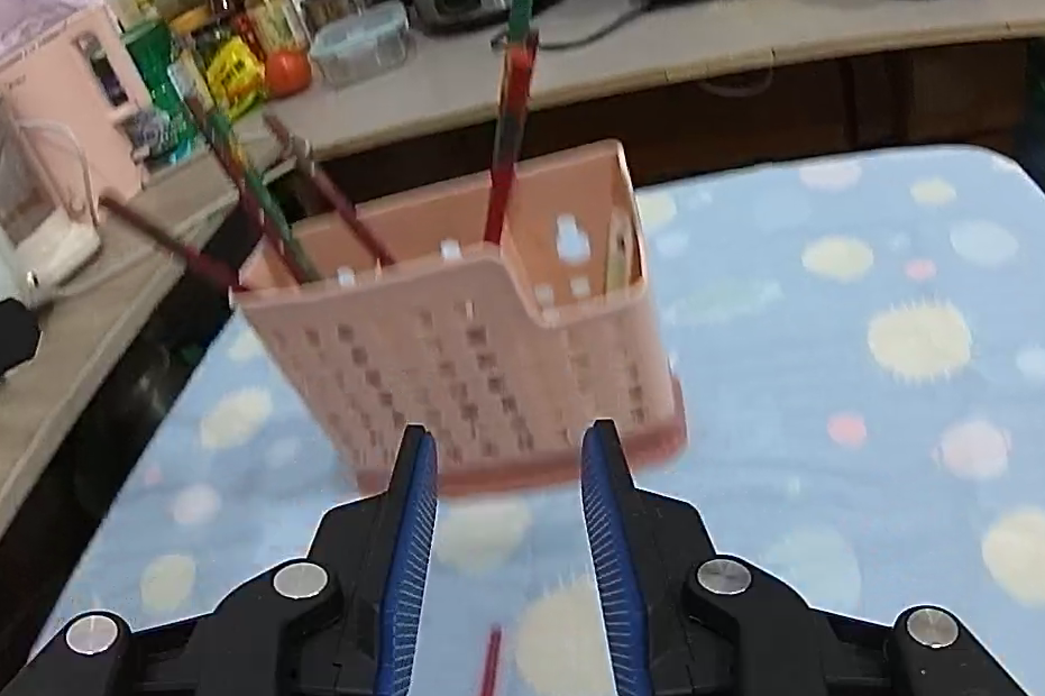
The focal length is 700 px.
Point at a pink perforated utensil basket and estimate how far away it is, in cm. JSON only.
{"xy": [505, 345], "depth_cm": 29.4}
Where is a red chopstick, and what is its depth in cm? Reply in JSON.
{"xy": [493, 649], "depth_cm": 27.7}
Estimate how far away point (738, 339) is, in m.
0.384
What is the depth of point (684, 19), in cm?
79.0
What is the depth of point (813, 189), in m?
0.480
